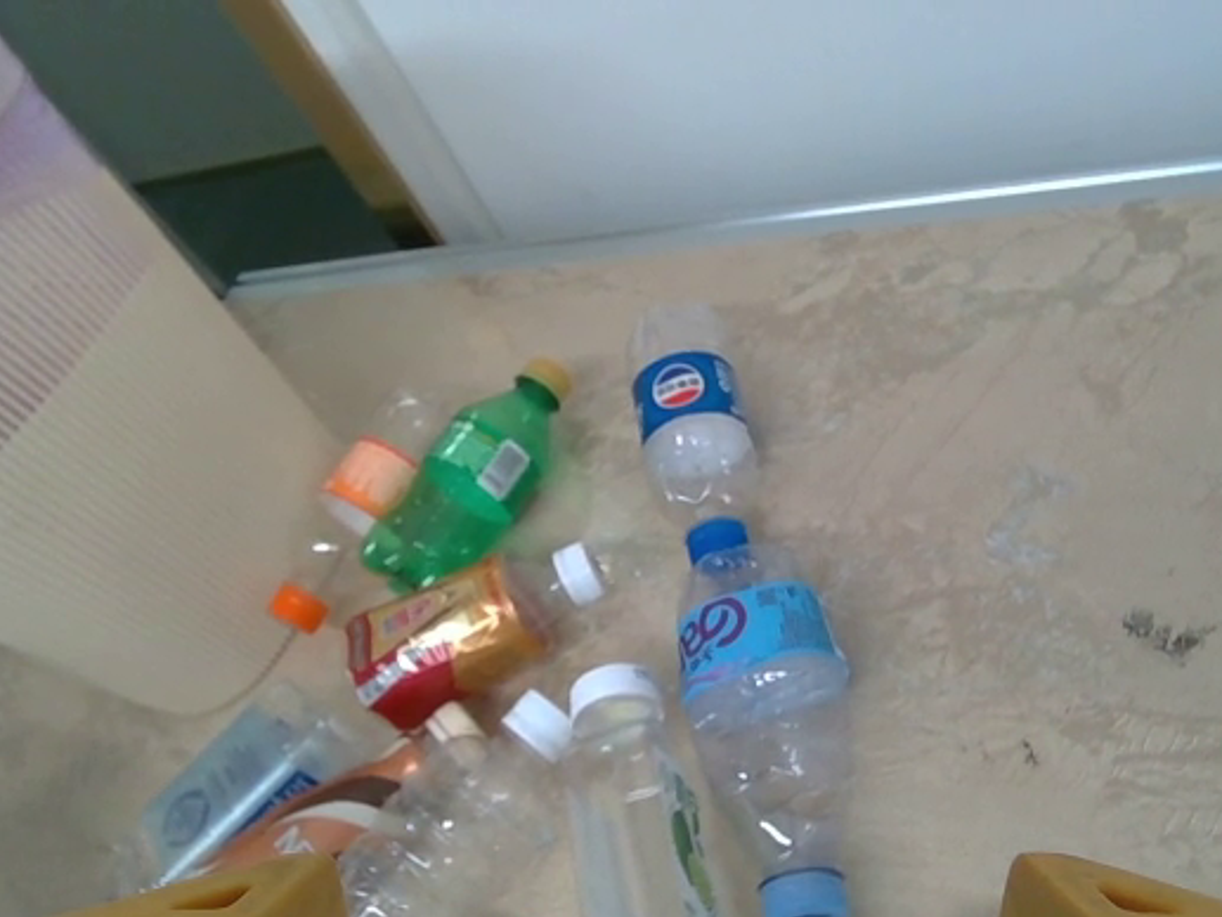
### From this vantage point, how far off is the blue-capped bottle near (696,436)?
0.464 m

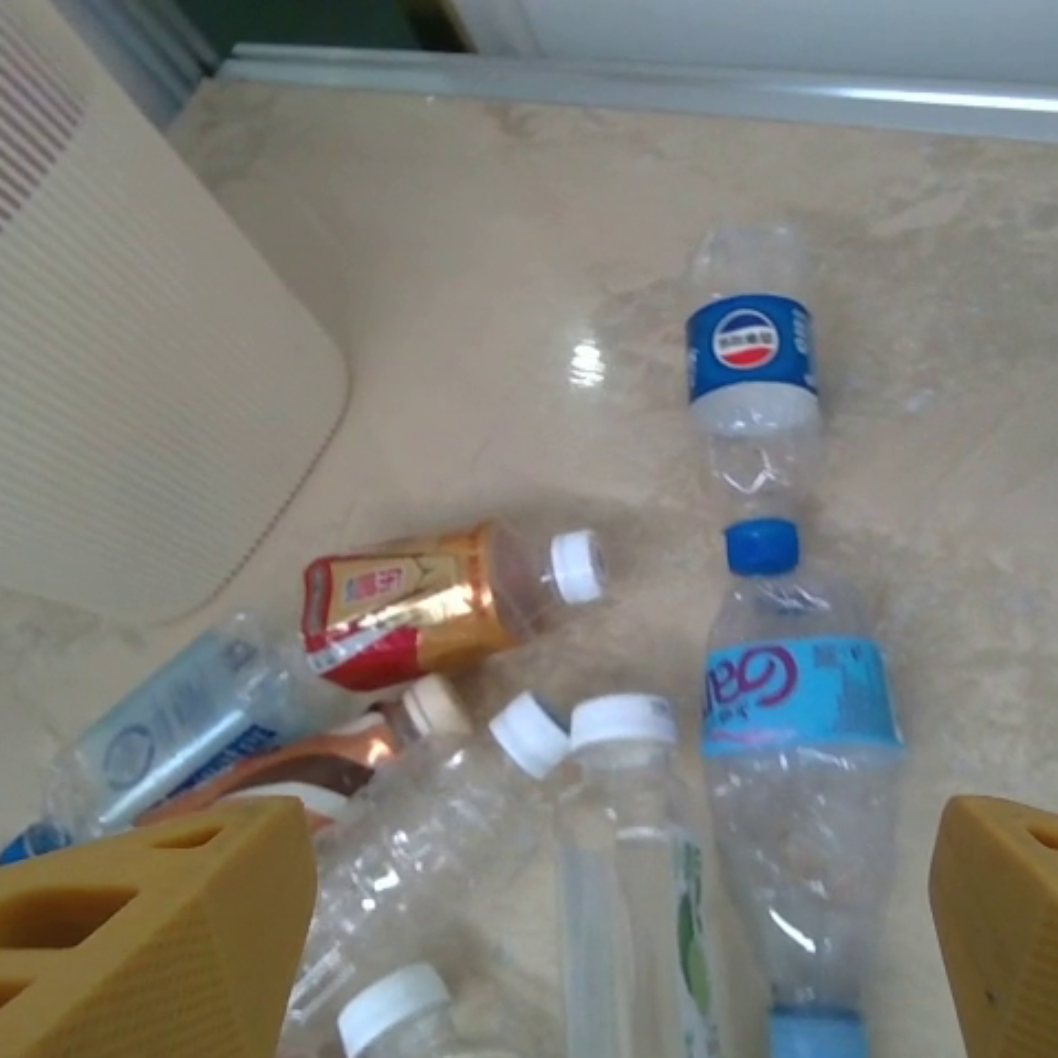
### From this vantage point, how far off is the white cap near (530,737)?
0.334 m

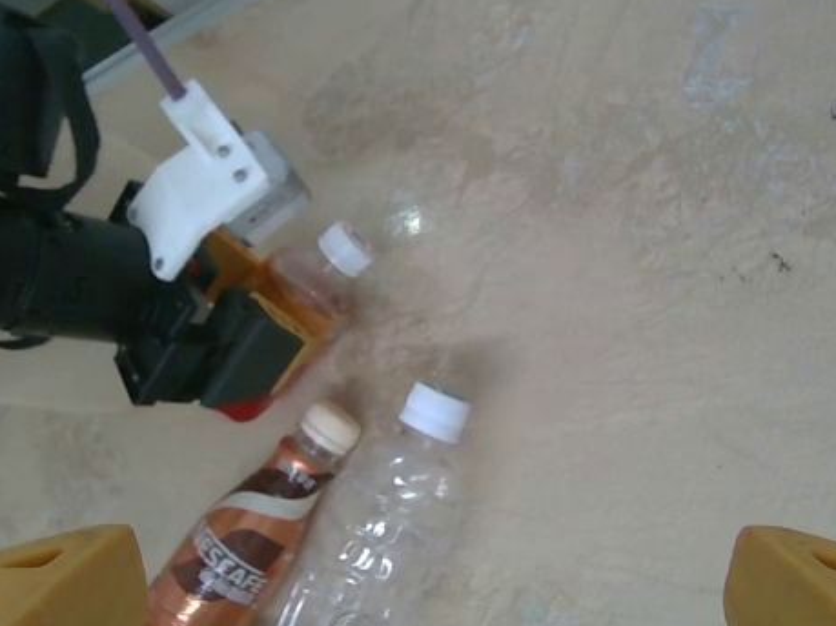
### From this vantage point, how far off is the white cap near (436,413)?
0.340 m

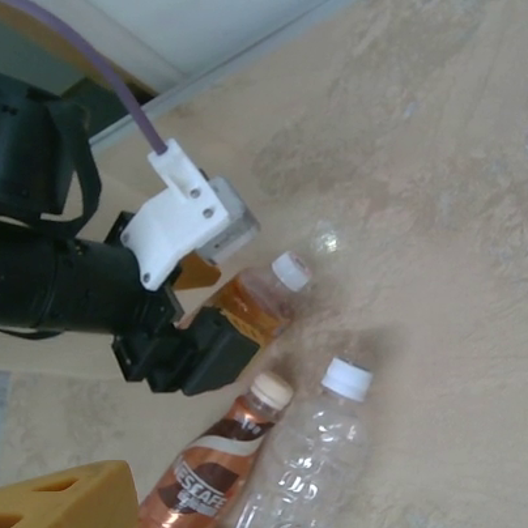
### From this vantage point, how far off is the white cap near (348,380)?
0.341 m

